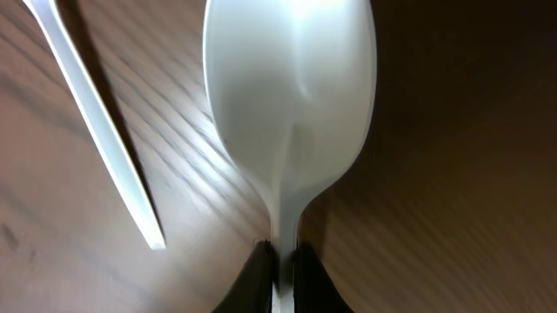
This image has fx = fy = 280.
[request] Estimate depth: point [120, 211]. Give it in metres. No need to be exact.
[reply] roughly 0.13 m
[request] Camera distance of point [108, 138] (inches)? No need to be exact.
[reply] roughly 4 in
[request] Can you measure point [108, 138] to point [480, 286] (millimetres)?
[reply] roughly 188 mm
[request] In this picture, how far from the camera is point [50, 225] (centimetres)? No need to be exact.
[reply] roughly 14 cm
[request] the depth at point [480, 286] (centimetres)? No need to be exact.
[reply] roughly 14 cm
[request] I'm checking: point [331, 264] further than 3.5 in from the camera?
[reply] yes
